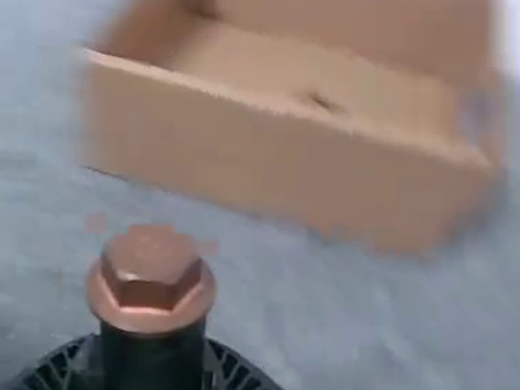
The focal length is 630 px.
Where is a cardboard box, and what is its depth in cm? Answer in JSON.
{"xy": [292, 80], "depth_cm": 39.7}
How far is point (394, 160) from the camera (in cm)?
27.0
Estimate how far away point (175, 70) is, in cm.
38.9
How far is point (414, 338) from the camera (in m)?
0.274
